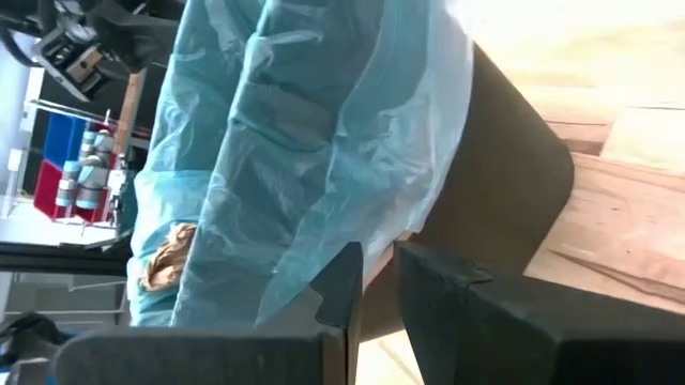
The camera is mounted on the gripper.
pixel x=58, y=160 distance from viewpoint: 373 centimeters
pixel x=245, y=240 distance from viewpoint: 10 centimeters
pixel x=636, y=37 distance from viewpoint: 22 centimeters
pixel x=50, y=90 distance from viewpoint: 385 centimeters
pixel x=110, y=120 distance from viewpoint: 391 centimeters
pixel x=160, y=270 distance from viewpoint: 18 centimeters
